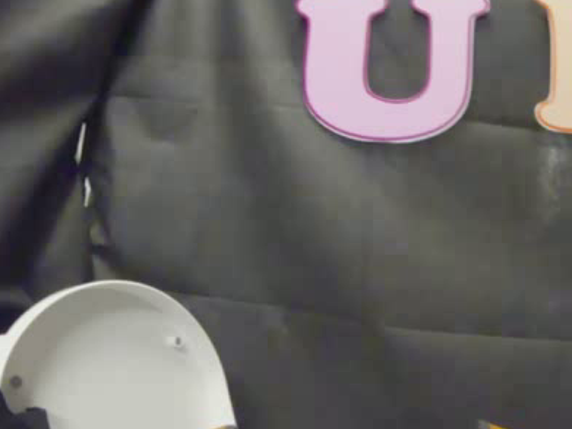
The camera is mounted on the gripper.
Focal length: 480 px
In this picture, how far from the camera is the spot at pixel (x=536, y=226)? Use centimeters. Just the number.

65.1

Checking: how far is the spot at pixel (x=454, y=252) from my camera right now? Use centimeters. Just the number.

68.3

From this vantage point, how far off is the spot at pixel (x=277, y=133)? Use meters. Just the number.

0.776

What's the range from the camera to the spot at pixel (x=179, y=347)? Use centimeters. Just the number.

53.9

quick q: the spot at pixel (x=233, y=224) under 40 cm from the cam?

No.

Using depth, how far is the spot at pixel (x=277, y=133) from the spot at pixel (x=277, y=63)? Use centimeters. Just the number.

14.4

